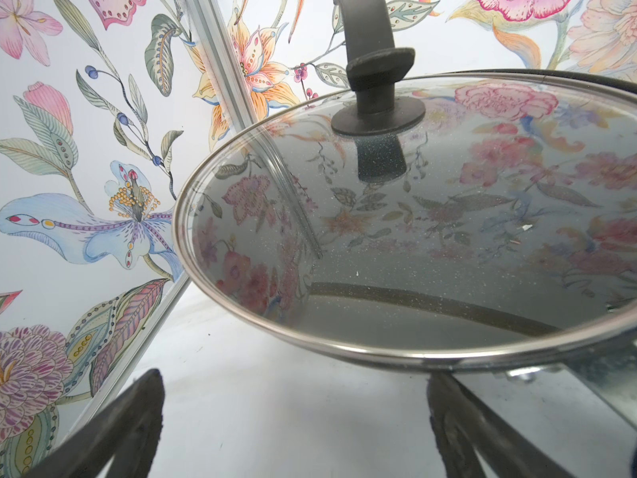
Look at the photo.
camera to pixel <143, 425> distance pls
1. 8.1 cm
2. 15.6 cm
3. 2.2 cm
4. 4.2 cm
1.
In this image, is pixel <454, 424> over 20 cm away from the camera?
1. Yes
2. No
2.
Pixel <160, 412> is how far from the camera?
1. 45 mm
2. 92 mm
2.
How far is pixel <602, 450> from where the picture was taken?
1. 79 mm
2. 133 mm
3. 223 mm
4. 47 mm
2.
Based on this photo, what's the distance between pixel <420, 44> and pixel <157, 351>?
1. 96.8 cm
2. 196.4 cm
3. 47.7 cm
3.
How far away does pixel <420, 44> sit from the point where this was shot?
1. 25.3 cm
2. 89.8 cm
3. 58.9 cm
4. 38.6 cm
4.
